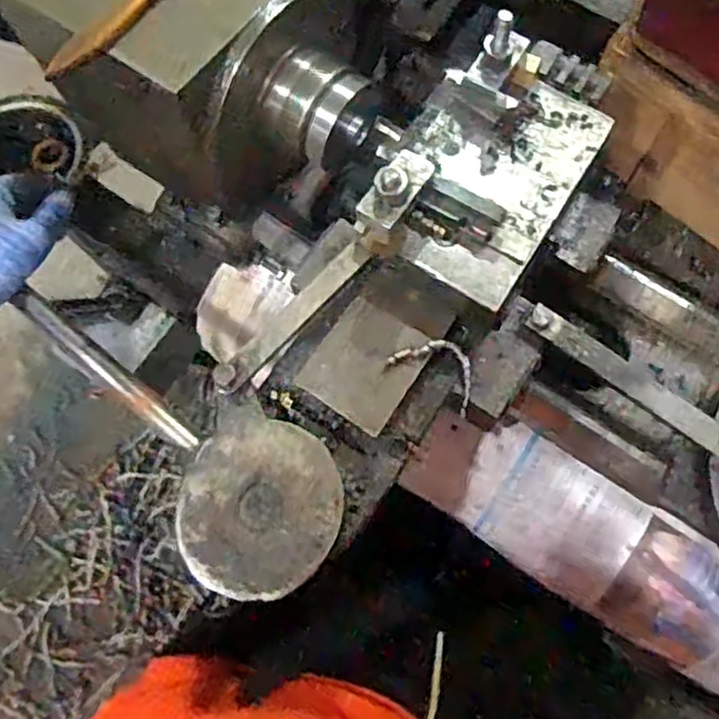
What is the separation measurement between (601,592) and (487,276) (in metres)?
0.283

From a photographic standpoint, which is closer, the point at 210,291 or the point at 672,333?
the point at 672,333

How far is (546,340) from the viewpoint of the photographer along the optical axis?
0.473 m

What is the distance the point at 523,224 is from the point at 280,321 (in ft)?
0.580

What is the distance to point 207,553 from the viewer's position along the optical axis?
43.3 cm

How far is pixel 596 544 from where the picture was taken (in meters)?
0.551

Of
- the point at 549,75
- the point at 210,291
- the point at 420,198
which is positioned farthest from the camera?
the point at 210,291

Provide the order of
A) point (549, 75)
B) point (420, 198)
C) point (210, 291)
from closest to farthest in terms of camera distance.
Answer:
point (420, 198)
point (549, 75)
point (210, 291)

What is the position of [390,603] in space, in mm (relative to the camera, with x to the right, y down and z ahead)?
(30, 192, 598)

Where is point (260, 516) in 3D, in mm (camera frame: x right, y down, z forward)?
(-56, 89, 435)

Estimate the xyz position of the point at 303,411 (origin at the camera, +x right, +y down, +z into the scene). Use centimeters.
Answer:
(-3.4, 3.1, 47.0)

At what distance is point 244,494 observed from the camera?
0.441m

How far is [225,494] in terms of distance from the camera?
442 millimetres

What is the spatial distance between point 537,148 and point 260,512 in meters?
0.302

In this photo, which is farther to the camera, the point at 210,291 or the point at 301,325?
the point at 210,291

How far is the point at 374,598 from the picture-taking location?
0.598m

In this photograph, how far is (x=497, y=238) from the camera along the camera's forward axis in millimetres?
442

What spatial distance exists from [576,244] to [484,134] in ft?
0.364

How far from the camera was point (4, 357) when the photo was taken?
1.389 m

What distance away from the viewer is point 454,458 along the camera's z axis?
0.581 metres

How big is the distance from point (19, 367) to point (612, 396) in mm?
1235

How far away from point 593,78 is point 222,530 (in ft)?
1.375
